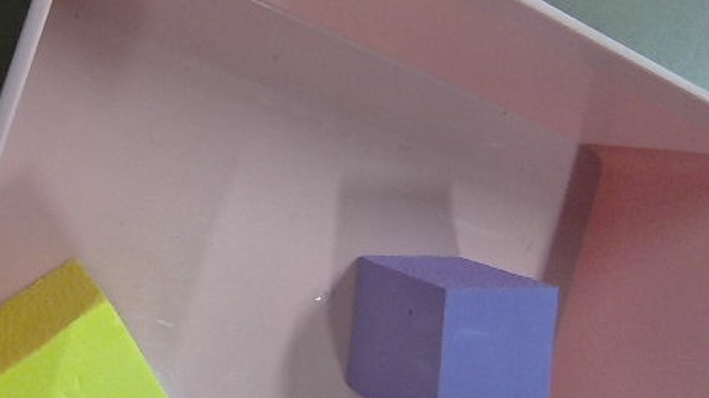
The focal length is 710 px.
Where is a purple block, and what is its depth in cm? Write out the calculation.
Position in the image: (452, 332)
Endpoints: (351, 341), (550, 358)
Size in the image = √((550 - 351)² + (358 - 341)²) = 200 px
Physical size ≈ 8.3 cm
Distance = focal length · physical size / size in the image = 710 · 8.3 / 200 = 29.5 cm
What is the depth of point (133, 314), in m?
0.282
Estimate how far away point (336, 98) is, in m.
0.316
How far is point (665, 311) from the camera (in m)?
0.340
